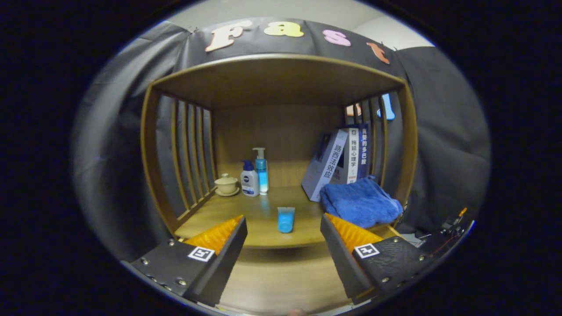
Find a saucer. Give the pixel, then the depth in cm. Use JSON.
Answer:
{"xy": [225, 195], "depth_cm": 47.1}

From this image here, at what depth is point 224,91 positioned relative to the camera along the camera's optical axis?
0.304 meters

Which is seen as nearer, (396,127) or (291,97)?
(291,97)

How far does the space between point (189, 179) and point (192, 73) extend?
313 millimetres

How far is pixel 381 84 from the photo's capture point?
22.3 centimetres

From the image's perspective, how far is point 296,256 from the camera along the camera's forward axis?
273 mm

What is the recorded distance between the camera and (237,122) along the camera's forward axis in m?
0.527

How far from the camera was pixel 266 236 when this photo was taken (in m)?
0.274

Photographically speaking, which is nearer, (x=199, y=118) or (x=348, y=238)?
(x=348, y=238)

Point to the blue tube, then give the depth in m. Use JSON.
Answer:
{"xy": [286, 219], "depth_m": 0.292}

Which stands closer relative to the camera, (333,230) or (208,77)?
(333,230)

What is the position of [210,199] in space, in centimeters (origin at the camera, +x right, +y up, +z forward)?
(-26.2, -14.6, 45.2)

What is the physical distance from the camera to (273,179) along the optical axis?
1.927 ft

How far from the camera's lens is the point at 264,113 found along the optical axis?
52.8cm

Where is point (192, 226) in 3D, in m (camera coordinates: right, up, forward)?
(-0.236, -0.183, 0.278)

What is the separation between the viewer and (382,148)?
330mm

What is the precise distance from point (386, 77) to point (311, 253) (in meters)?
0.483

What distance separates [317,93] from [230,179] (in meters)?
0.438

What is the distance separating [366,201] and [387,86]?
32.6 cm

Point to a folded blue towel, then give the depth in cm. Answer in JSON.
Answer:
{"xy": [359, 202], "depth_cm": 28.9}
